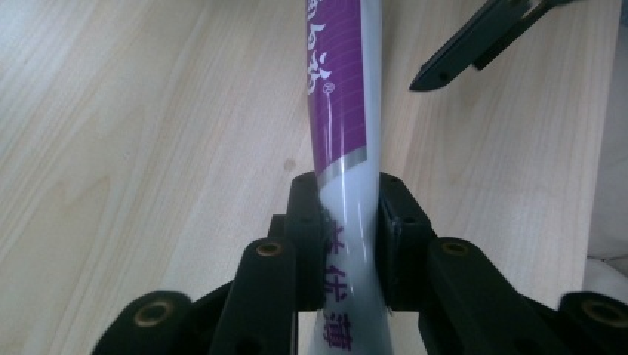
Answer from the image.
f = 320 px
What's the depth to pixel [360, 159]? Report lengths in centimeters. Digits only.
7.7
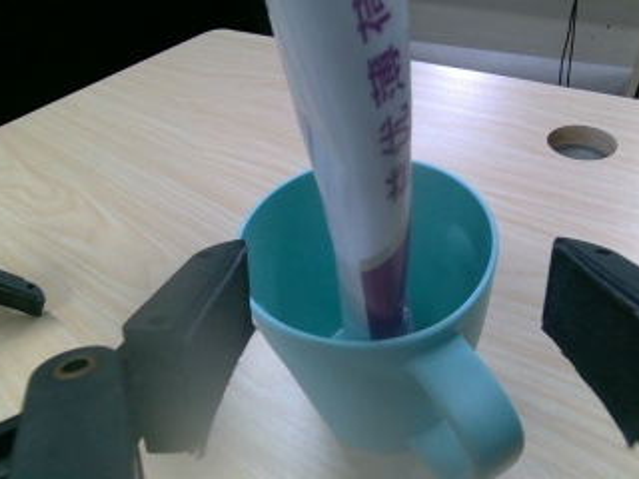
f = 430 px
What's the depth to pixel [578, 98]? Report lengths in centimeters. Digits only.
35.8
